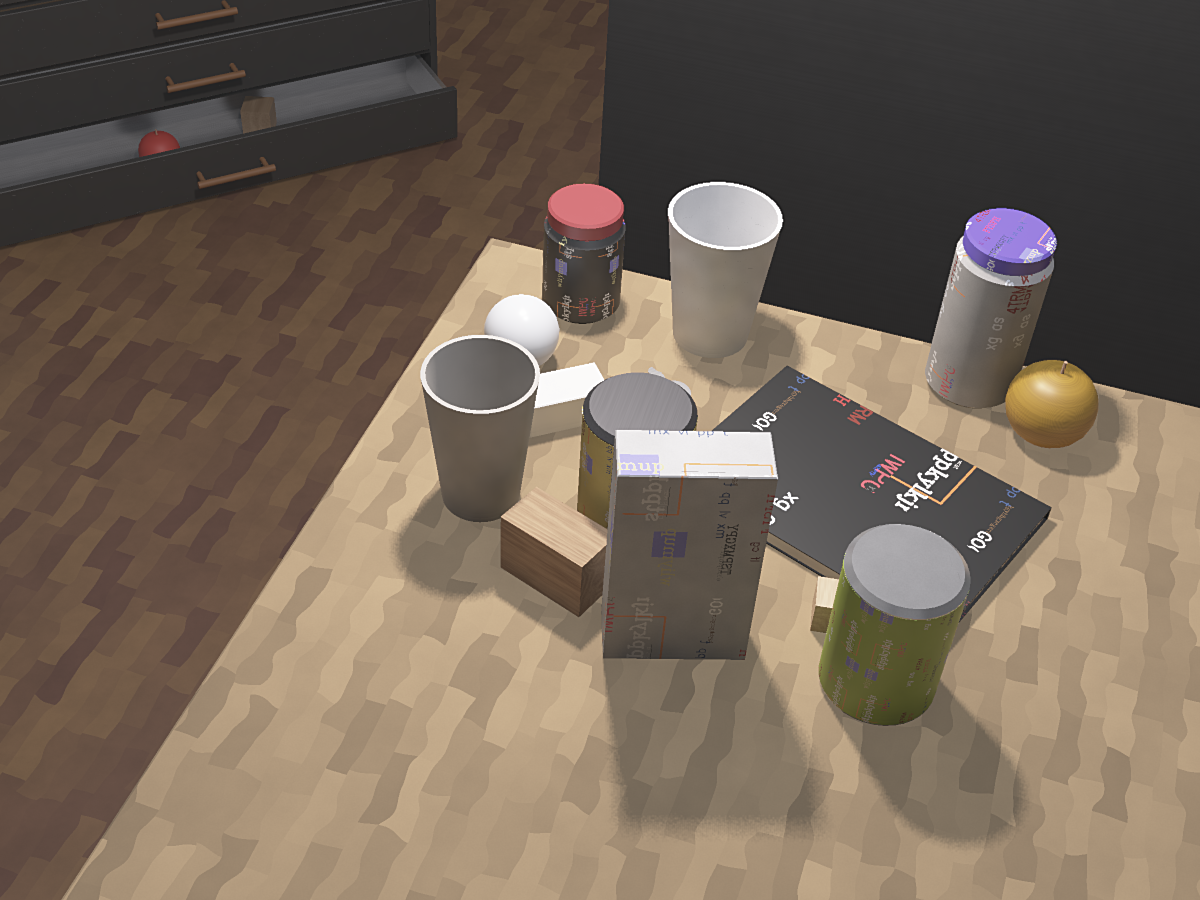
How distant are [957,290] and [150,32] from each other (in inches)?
63.51

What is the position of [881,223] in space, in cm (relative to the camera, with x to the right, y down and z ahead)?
(28.6, -23.0, 158.0)

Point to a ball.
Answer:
[525,325]

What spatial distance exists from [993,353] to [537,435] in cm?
33.6

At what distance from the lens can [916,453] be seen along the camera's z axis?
3.667ft

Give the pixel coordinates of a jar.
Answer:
(583, 253)

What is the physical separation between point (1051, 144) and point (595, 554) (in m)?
0.734

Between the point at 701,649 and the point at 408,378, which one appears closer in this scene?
the point at 701,649

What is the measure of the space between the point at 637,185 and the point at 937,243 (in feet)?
1.043

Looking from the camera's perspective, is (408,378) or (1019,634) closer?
(1019,634)

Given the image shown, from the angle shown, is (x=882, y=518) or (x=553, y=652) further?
(x=882, y=518)

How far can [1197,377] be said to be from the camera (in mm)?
1582

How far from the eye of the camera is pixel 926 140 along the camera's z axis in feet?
4.928

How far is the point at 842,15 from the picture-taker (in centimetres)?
144.5

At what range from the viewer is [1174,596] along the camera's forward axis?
1.048 metres

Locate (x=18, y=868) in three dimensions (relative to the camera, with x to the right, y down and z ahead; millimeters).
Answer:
(-598, 431, 1600)

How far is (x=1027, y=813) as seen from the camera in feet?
3.012

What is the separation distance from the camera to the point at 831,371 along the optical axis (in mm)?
1197

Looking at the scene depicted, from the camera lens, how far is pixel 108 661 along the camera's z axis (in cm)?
179.5
